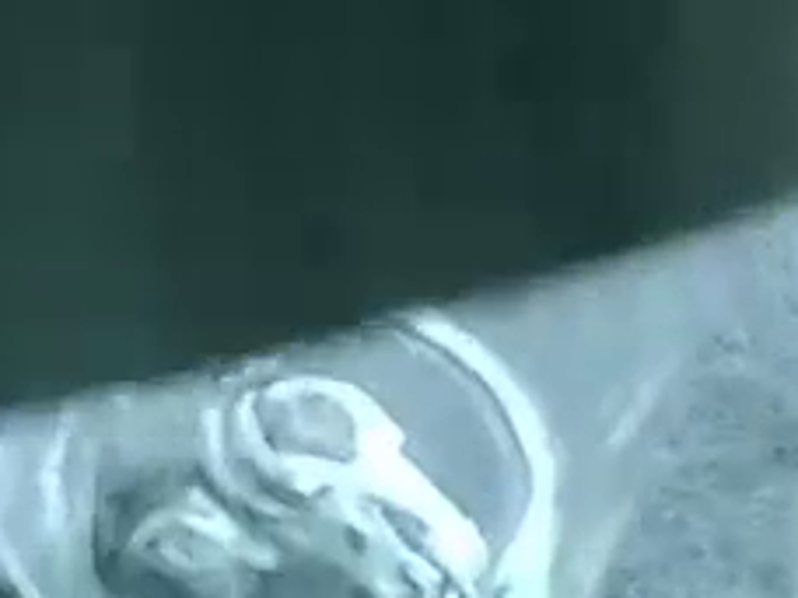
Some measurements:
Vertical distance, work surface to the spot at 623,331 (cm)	0.0
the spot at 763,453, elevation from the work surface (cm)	0.0
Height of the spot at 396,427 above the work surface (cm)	8.4
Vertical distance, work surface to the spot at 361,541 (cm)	8.3
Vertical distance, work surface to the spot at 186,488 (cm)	8.4
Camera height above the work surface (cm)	18.5
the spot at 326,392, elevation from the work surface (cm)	8.6
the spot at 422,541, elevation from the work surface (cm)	8.3
